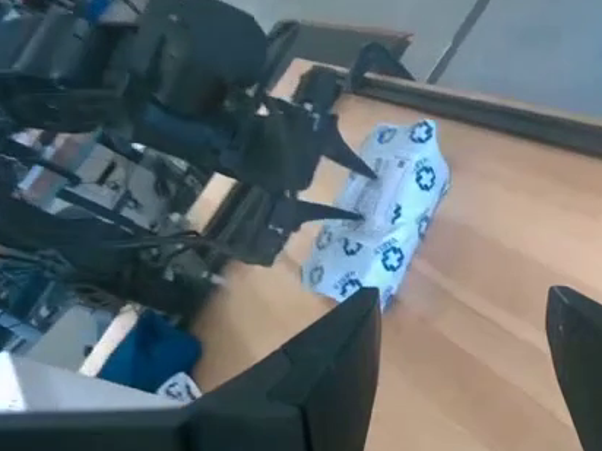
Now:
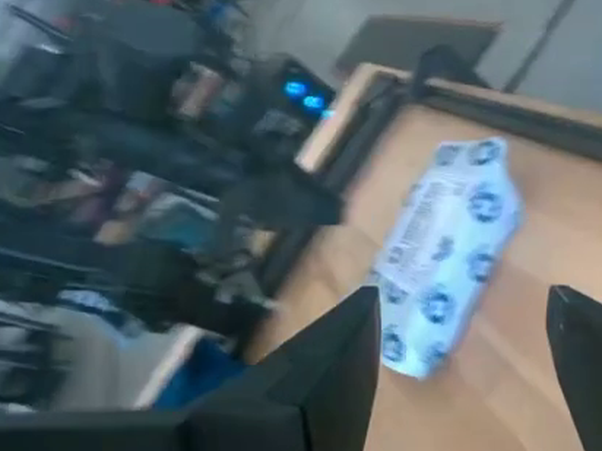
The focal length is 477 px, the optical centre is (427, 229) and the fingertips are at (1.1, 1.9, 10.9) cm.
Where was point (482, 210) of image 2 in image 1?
[426, 181]
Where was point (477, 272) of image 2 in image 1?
[418, 224]
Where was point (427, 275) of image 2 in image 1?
[383, 234]
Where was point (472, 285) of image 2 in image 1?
[415, 235]
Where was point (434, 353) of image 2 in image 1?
[389, 295]
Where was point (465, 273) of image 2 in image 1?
[416, 231]
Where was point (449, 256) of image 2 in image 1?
[401, 218]
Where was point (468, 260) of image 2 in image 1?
[417, 221]
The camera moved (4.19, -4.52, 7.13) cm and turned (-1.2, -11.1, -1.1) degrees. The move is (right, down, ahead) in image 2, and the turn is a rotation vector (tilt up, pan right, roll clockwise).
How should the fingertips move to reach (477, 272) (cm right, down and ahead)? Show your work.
In image 1: (418, 224)
Lens distortion: small
With the camera's turn undone = (418, 224) rotated by (1.2, 11.1, 1.1) degrees = (511, 215)
Shift in y = 215 - 272 = -57 px
Pixels from centre = 215 - 229 = -14 px
Depth = (focal length * move down - pixels from centre * move ahead) / shift = (477 * (-4.52) - (-14) * 7.13) / (-57) = (-2156.04 - (-99.82)) / (-57) = -2056.22 / (-57) = 36.1 cm
Right of the camera = (x - centre x) * depth / focal length = (477 - 427) * 36.1 / 477 = 3.8 cm
Down from the camera = (y - centre y) * depth / focal length = (272 - 229) * 36.1 / 477 = 3.3 cm
From the fingertips = (right, down, depth) - fingertips = (3.8, 3.3, 36.1) - (1.1, 1.9, 10.9) = (2.7, 1.4, 25.2) cm
Between the fingers? no
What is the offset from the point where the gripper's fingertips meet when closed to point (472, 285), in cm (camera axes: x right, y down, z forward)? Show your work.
In image 1: (415, 235)
Lens distortion: small
With the camera's turn undone = (415, 235) rotated by (1.2, 11.1, 1.1) degrees = (508, 226)
Shift in y = 226 - 285 = -59 px
Pixels from centre = 226 - 229 = -3 px
Depth = (focal length * move down - pixels from centre * move ahead) / shift = (477 * (-4.52) - (-3) * 7.13) / (-59) = (-2156.04 - (-21.39)) / (-59) = -2134.65 / (-59) = 36.2 cm
Right of the camera = (x - centre x) * depth / focal length = (472 - 427) * 36.2 / 477 = 3.4 cm
Down from the camera = (y - centre y) * depth / focal length = (285 - 229) * 36.2 / 477 = 4.2 cm
From the fingertips = (right, down, depth) - fingertips = (3.4, 4.2, 36.2) - (1.1, 1.9, 10.9) = (2.3, 2.3, 25.3) cm
Between the fingers? no
